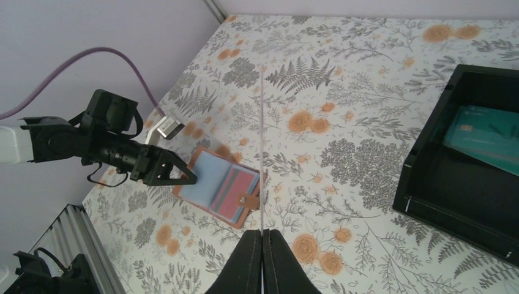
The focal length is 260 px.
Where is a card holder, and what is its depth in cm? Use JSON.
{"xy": [224, 193], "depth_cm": 46.8}
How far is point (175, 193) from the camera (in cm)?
49.1
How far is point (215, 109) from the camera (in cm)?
62.1
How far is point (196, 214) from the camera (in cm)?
49.6
